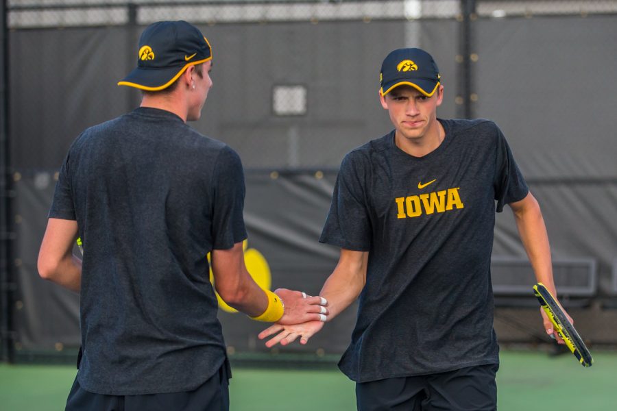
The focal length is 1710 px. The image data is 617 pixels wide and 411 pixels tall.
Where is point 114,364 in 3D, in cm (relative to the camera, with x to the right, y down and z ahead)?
(-60, 49, 529)

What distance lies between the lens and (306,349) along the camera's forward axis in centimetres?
1422

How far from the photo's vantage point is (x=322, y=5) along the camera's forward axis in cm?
1412

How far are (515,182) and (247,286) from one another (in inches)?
63.0

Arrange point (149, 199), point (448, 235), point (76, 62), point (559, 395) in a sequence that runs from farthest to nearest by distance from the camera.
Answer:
1. point (76, 62)
2. point (559, 395)
3. point (448, 235)
4. point (149, 199)

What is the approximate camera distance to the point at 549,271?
7059 millimetres

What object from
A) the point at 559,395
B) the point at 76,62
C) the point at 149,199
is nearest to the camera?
the point at 149,199

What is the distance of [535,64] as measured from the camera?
1406 centimetres

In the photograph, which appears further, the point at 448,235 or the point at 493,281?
the point at 493,281

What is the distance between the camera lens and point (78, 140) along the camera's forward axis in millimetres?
5477

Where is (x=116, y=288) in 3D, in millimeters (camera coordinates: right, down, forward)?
(-592, 257, 5273)

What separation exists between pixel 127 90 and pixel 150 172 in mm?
9185

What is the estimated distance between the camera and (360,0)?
14.0 meters

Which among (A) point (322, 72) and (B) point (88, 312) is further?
(A) point (322, 72)

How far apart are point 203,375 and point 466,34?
896cm

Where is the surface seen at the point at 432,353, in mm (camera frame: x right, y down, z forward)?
(469, 562, 6484)

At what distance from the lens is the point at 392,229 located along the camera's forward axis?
21.5 feet

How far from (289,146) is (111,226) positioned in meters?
8.91

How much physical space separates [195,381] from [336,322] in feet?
28.7

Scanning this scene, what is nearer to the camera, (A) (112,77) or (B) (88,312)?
(B) (88,312)

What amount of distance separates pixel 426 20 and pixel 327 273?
222 centimetres

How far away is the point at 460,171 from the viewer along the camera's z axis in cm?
661

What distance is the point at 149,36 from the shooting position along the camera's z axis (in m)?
5.55
